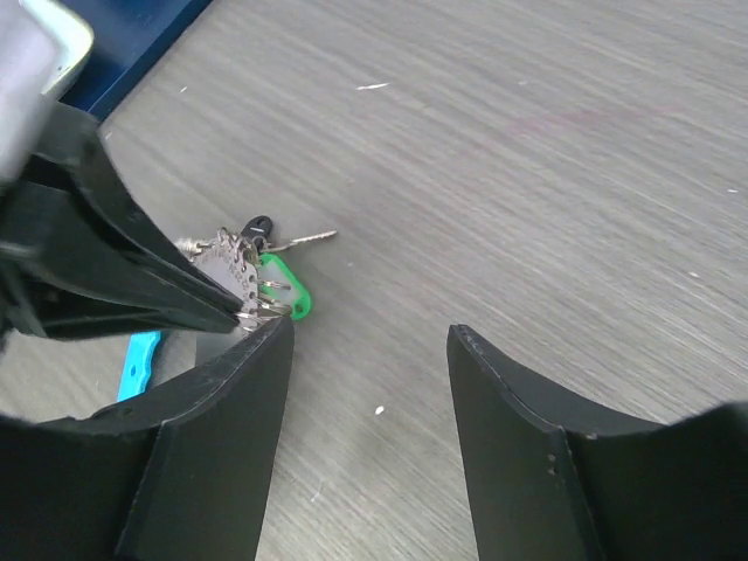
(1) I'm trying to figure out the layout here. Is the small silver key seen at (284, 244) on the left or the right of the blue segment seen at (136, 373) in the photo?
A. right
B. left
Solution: A
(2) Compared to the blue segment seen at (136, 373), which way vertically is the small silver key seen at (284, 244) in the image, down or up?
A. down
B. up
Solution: B
